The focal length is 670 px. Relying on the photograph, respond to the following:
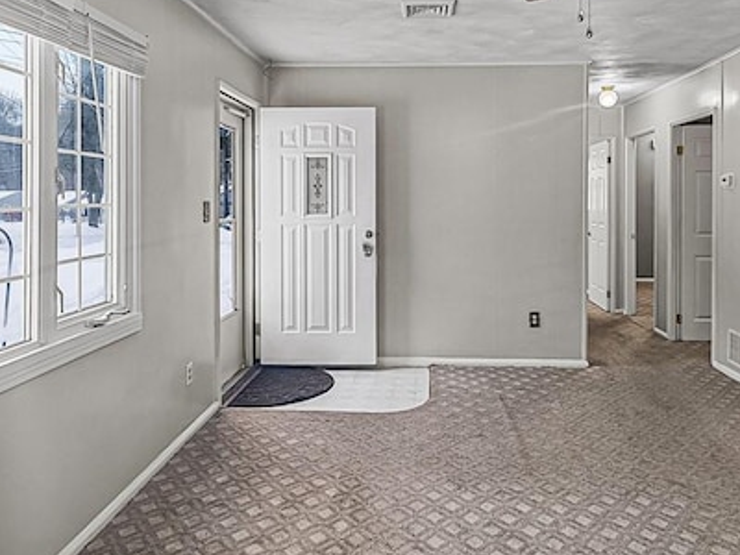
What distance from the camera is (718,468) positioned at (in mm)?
3202

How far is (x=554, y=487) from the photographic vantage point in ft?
9.96

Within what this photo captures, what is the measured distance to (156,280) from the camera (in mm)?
3171

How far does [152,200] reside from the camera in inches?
123

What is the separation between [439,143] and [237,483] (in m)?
3.05

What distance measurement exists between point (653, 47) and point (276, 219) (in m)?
2.95

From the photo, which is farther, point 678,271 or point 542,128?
point 678,271

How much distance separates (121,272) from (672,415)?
10.5 ft

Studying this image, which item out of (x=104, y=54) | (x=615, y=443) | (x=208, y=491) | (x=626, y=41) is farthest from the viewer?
(x=626, y=41)

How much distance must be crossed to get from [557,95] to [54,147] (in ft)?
12.5

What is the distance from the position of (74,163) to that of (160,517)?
144cm

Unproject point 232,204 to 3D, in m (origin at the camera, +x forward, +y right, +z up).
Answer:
(4.97, -1.02, 0.55)

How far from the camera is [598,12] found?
144 inches

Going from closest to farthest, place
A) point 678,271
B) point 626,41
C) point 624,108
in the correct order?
point 626,41
point 678,271
point 624,108

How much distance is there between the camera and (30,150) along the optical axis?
7.37 feet

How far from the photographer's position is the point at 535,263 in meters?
5.16

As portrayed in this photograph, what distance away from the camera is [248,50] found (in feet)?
15.1

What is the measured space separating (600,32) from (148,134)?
2.84 m

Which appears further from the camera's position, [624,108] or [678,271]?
[624,108]

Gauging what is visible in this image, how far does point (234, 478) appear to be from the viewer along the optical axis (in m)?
3.16

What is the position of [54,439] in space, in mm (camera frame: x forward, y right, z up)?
(2332, -1076, -550)

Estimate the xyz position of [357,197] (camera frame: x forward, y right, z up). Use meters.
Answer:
(4.99, -0.09, 0.61)

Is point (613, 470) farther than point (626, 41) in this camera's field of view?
No
